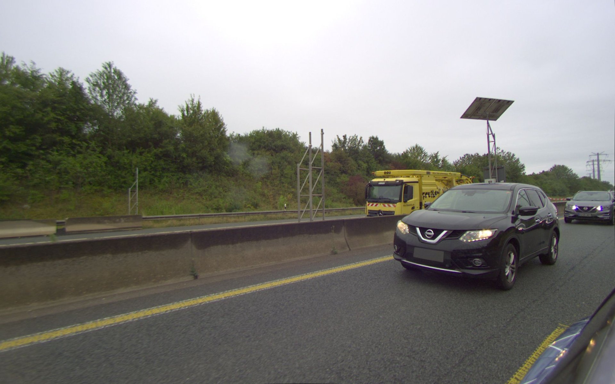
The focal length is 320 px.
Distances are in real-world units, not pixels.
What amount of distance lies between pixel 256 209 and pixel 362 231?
22.7 metres

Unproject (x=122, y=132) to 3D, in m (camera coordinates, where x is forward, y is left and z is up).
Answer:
(27.82, 15.81, 4.69)

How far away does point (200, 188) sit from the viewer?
30.7 meters

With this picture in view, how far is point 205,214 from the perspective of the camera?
2435 cm

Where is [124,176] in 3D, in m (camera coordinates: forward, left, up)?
(27.38, 15.38, 0.95)

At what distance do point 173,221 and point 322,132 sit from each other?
1730 centimetres

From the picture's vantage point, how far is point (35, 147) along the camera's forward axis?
23711 mm

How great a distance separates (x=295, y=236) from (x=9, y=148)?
96.0ft

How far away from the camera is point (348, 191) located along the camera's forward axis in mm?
42324

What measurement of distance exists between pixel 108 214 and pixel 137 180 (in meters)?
4.51

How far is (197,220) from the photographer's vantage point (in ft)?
79.0

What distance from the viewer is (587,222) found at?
593 inches

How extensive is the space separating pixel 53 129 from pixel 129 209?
421 inches

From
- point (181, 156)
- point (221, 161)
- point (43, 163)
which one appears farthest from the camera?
point (221, 161)

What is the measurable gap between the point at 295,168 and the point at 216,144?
34.3ft

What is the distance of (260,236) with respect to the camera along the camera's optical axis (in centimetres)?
648

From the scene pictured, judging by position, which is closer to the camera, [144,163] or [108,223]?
[108,223]

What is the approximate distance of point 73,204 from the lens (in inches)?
919

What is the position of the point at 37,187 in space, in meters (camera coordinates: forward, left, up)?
(23.82, 19.88, 0.06)

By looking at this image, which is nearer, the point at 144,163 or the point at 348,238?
the point at 348,238

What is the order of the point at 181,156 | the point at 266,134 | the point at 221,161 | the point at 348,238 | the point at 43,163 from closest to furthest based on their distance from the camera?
the point at 348,238 → the point at 43,163 → the point at 181,156 → the point at 221,161 → the point at 266,134

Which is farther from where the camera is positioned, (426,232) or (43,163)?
(43,163)

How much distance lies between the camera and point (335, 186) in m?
44.2
